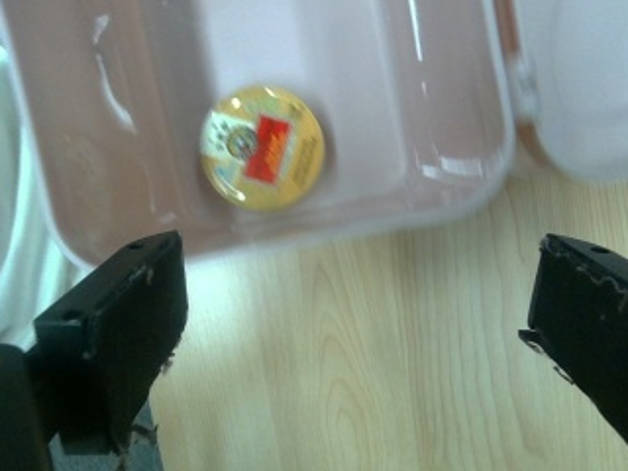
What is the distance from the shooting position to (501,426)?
28.2cm

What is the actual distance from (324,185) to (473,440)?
0.644 feet

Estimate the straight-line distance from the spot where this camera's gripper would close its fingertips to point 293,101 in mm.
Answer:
154

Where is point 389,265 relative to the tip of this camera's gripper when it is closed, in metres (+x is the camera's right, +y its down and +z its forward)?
(0.039, 0.013, 0.158)

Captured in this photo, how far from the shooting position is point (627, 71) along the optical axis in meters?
0.26

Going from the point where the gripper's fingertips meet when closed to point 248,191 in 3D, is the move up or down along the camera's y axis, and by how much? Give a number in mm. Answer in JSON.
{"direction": "up", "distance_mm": 32}

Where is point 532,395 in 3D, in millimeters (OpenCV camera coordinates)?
(144, 105, 279)

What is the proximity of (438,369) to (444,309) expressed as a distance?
41 millimetres

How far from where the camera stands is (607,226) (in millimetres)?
267

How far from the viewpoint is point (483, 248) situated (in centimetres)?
26.9

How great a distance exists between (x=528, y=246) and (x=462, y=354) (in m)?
0.08

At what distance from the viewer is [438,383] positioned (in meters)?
0.28

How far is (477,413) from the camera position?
28.1cm

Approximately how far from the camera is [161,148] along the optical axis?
253 millimetres

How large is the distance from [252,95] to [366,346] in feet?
0.56

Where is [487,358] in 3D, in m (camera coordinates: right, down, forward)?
(0.113, 0.080, 0.277)

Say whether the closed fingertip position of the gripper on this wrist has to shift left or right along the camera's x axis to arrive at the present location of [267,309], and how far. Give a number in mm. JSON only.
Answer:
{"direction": "left", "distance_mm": 39}

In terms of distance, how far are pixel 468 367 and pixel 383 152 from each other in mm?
150

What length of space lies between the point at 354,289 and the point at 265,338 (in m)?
0.07

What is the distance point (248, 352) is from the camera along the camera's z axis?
0.910 ft

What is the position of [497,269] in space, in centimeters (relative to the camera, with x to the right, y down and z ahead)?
(11.7, 2.2, 27.0)

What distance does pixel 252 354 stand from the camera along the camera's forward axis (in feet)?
0.91
